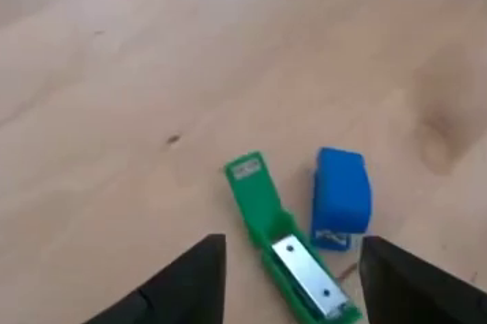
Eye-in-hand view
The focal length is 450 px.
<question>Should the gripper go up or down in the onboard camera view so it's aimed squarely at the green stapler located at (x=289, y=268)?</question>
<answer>down</answer>
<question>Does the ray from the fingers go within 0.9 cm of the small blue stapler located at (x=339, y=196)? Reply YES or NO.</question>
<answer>NO</answer>
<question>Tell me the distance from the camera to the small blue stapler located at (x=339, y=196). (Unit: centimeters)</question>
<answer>15.9</answer>
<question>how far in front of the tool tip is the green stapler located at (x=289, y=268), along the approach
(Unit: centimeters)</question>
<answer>3.9</answer>
